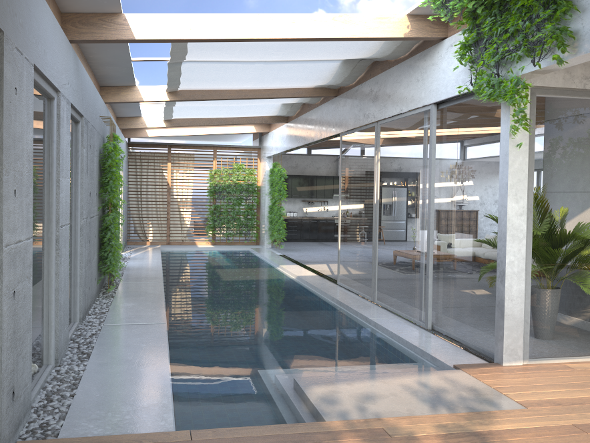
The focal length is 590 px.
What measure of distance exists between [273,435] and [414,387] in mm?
1571

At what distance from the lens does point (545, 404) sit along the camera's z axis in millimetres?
4643

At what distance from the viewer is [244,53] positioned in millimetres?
7365

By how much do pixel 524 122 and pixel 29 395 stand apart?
4536 mm

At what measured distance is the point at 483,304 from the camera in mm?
6195

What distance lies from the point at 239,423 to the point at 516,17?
13.5 ft

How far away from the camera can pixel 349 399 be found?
15.3 ft

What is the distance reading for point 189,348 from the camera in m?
6.37

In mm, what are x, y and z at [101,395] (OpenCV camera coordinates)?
(-1515, 1360, 4631)

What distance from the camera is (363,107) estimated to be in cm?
947

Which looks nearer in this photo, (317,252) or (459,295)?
(459,295)

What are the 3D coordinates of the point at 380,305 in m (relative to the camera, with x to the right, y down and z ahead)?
(1.25, 1.23, 8.75)

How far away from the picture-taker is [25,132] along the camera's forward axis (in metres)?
3.85

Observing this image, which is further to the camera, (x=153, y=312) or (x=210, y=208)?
(x=210, y=208)

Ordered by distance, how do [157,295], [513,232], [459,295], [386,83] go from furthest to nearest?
1. [157,295]
2. [386,83]
3. [459,295]
4. [513,232]

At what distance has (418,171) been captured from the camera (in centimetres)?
751

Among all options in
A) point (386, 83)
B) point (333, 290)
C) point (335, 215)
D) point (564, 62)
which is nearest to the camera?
point (564, 62)

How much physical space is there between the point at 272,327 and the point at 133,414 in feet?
11.0

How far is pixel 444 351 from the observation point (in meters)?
6.29

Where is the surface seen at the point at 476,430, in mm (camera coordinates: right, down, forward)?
(1233, 1422, 4092)

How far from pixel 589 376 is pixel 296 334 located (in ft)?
10.3

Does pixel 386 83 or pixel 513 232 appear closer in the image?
pixel 513 232

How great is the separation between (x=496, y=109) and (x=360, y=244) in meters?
4.08
